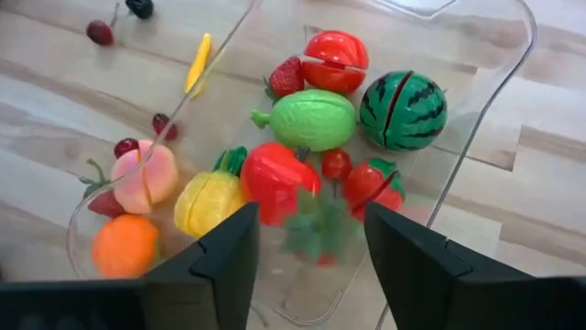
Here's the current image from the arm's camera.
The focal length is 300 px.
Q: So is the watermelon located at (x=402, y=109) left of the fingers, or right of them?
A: right
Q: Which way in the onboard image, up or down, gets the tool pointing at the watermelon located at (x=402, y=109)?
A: up
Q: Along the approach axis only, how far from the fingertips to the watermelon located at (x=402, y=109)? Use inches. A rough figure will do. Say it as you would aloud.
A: four inches
